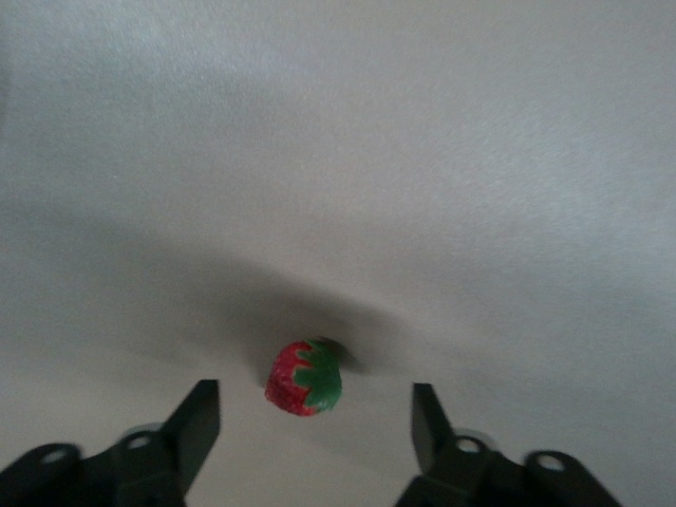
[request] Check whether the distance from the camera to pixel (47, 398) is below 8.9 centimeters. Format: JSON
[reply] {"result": false}
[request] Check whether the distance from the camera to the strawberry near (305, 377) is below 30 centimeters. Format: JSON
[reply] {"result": true}
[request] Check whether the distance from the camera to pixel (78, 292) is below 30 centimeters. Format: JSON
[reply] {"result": true}
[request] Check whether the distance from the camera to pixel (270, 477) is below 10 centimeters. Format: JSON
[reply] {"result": false}
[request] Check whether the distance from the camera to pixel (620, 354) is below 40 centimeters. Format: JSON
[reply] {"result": true}
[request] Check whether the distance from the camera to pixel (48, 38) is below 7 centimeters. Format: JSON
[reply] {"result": false}
